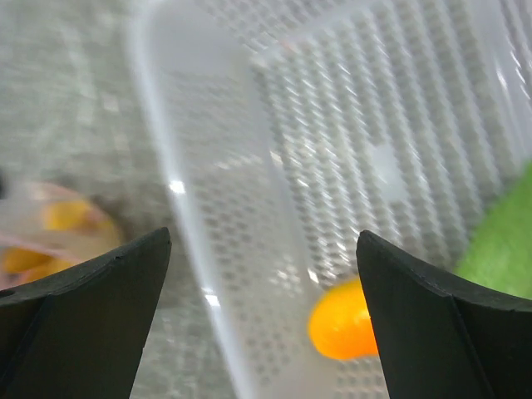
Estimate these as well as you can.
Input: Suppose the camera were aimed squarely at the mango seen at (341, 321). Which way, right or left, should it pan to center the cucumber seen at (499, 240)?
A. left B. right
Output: B.
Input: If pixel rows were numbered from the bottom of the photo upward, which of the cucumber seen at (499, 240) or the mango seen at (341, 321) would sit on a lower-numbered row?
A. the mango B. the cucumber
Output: A.
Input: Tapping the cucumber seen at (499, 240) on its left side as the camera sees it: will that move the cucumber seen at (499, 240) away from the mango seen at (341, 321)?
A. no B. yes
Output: B.
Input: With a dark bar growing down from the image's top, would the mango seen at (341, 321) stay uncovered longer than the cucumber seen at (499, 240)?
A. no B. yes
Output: B.
